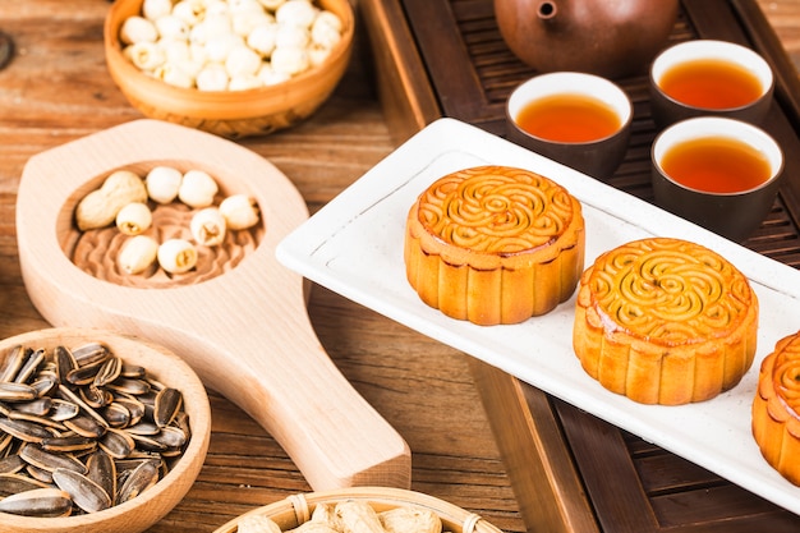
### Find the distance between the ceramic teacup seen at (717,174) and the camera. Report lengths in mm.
722mm.

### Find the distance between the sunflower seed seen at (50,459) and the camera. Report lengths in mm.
672mm.

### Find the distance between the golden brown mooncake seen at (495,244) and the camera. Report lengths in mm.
669mm.

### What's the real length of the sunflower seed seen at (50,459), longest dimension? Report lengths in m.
0.025m.

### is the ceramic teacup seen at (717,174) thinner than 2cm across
No.

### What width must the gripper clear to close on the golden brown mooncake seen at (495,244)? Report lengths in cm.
6.8cm.

